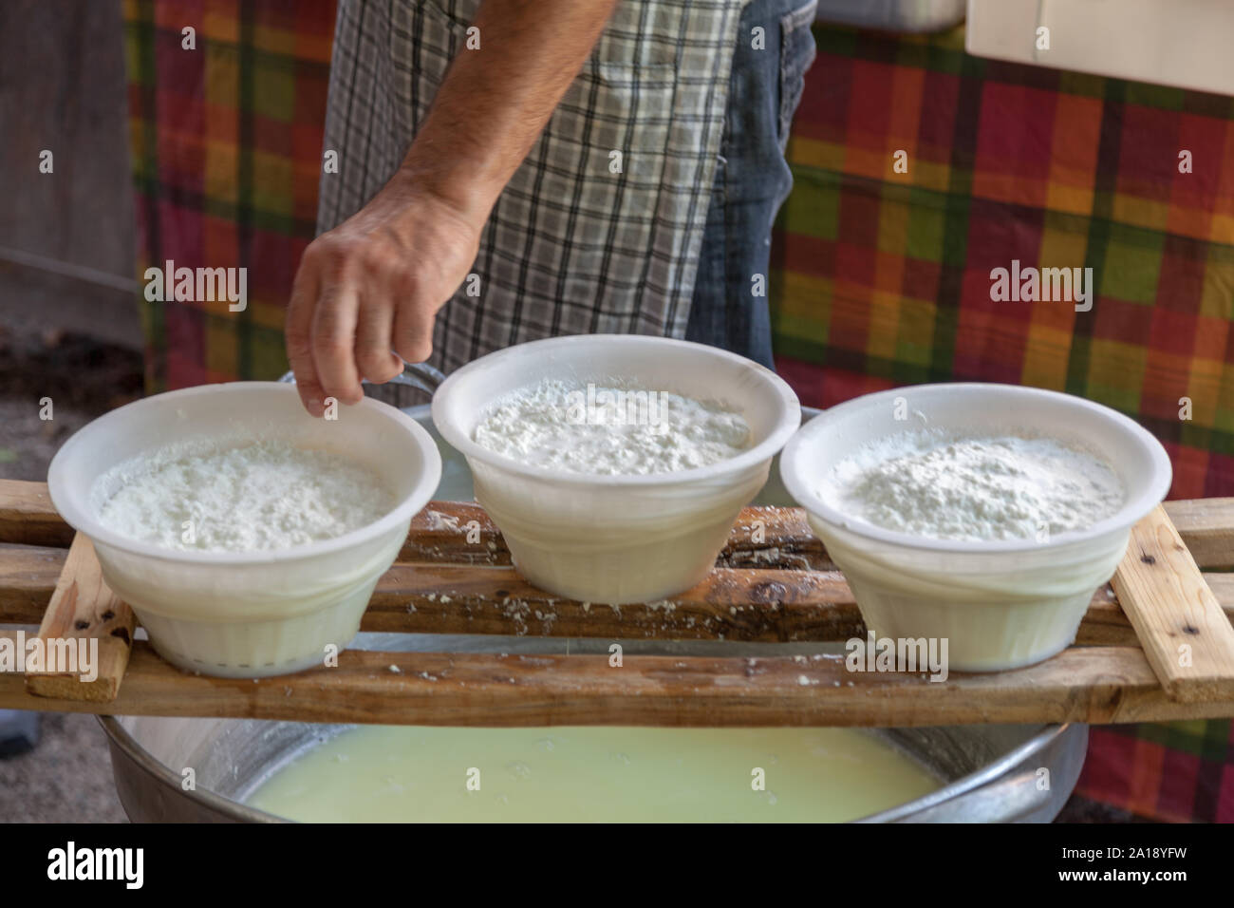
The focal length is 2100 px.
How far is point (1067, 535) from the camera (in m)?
1.018
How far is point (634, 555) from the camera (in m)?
1.102
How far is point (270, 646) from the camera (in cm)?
106.2
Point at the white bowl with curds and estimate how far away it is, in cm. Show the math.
Location: (958, 572)
Edges: (791, 494), (1128, 535)
Apparent size = √((1128 − 791)² + (535 − 494)²) = 339 px
Actual size ≈ 17.2 cm
Distance = focal length × actual size / apparent size = 2100 × 17.2 / 339 = 106.5 cm
